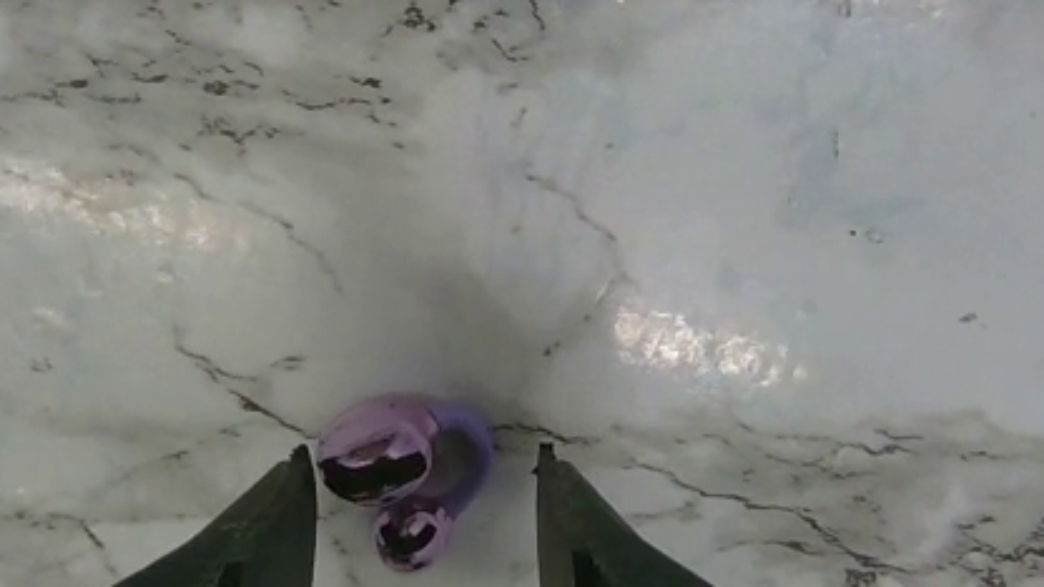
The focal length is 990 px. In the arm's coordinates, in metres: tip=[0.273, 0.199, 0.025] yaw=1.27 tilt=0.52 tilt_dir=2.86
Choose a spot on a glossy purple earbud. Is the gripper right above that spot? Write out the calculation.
Glossy purple earbud: at (402, 452)
Where the gripper would land: (423, 480)
Gap right in the image ≈ -0.003 m
Gap up in the image ≈ 0.005 m
Image right, in the arm's axes = (cos(yaw), sin(yaw)) = (cos(1.27), sin(1.27)) = (0.296, 0.955)
Image up, in the arm's axes = (-sin(yaw), cos(yaw)) = (-0.955, 0.296)
Move = gap right × image right + gap up × image up = -0.003 × (0.296, 0.955) + 0.005 × (-0.955, 0.296) = (-0.006, -0.001) m
New position = tip + move = (0.273, 0.199) + (-0.006, -0.001) = (0.267, 0.198) m
Distance to move = √((-0.006)² + (-0.001)²) = 0.006 m
Lined up (within 0.02 m)? 0.006 < 0.02, so yes
